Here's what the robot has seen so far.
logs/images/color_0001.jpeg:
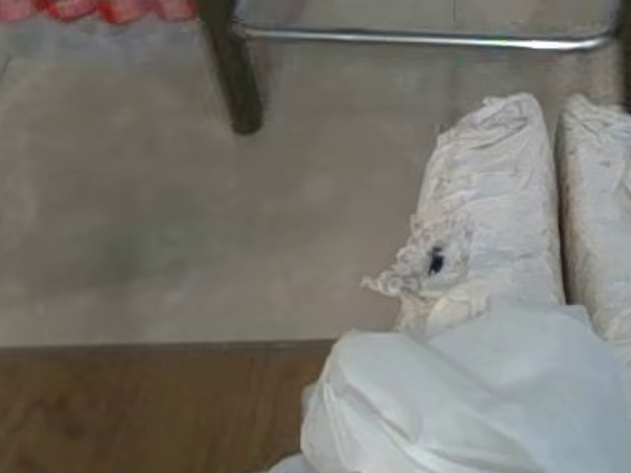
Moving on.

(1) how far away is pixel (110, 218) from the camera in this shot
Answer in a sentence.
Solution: It's roughly 1065 millimeters from the lens.
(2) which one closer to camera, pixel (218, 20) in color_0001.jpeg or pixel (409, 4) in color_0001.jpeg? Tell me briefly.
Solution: Pixel (218, 20) in color_0001.jpeg, it seems.
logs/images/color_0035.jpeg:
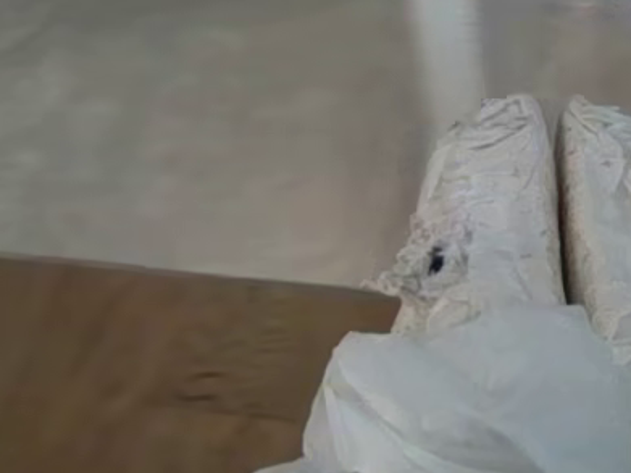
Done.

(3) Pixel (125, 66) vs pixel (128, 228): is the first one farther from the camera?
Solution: yes
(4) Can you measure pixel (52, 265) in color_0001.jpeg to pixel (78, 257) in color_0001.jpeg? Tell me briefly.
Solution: Close to 25 millimeters.
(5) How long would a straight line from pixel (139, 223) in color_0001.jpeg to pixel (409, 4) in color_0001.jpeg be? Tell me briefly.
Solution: Approximately 405 millimeters.
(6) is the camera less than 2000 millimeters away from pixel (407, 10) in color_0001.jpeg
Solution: yes
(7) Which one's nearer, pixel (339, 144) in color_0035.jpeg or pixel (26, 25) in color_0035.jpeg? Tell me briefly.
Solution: Closer: pixel (339, 144) in color_0035.jpeg
